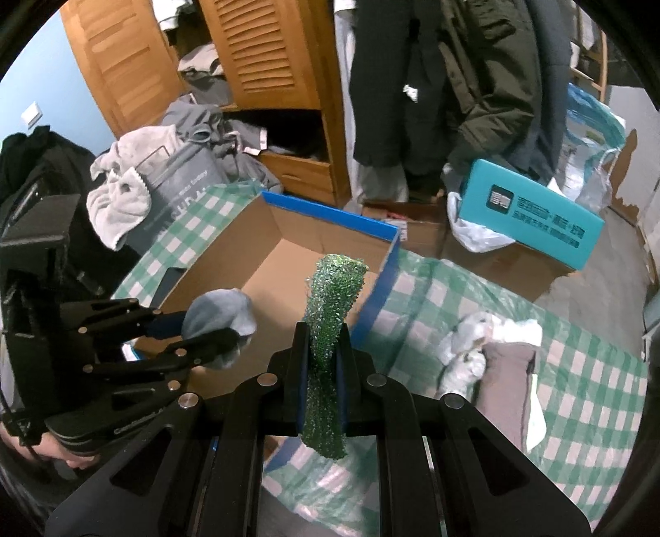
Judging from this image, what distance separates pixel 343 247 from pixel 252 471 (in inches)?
13.40

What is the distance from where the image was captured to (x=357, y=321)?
0.244 metres

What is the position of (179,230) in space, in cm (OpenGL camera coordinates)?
(-33.2, 8.7, -53.7)

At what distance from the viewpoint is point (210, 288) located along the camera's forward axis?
364 millimetres

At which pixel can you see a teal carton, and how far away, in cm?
(532, 215), 36.9 cm

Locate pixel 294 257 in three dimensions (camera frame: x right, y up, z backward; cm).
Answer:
(-4.3, 1.7, -43.4)

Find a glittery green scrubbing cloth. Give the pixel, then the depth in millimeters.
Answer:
(330, 313), 106 millimeters

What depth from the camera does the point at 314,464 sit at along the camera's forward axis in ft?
0.773

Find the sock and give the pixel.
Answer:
(220, 320)

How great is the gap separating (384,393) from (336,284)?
49 millimetres

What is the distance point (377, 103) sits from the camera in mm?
462

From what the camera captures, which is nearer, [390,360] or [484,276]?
[390,360]

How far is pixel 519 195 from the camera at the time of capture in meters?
0.368

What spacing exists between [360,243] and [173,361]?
10.75 inches

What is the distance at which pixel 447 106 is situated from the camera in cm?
44.3

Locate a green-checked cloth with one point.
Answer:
(578, 379)

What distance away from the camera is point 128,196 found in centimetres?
44.4

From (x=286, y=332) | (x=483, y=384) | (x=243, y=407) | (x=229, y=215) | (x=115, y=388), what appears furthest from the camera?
(x=229, y=215)

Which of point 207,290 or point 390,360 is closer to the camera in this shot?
point 390,360

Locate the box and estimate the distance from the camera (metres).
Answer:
(330, 218), 0.337 metres

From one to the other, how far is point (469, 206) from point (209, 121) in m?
0.873

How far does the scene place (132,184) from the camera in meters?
0.433
